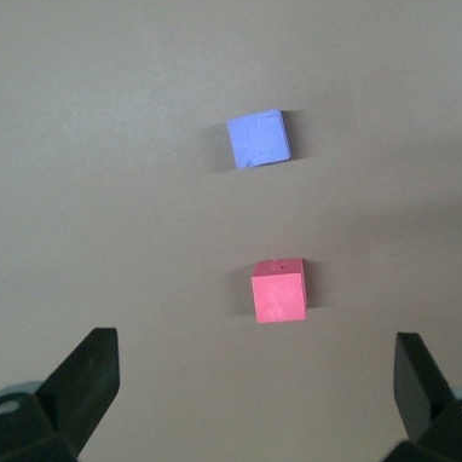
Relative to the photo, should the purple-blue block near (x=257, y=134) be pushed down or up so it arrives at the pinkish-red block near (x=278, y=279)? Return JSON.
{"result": "down"}
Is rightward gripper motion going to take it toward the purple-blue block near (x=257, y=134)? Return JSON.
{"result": false}
